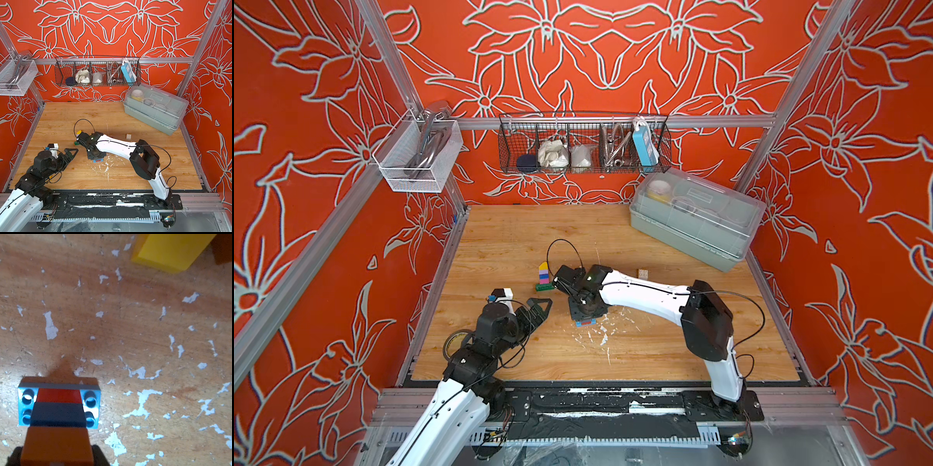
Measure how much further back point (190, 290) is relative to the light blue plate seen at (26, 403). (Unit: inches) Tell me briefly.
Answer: About 1.1 inches further away.
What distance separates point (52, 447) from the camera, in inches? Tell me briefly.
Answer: The depth is 3.0 inches.
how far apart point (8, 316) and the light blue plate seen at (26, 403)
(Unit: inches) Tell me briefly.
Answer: They're about 2.5 inches apart.
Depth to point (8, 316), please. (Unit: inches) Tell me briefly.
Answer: Point (8, 316) sits about 4.5 inches away.
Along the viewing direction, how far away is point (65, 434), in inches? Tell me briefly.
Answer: Roughly 3.3 inches.
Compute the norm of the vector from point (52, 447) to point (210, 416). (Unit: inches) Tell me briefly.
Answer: Estimated: 5.7 inches.
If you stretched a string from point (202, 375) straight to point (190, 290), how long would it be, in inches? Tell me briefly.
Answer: I'd say 2.5 inches.
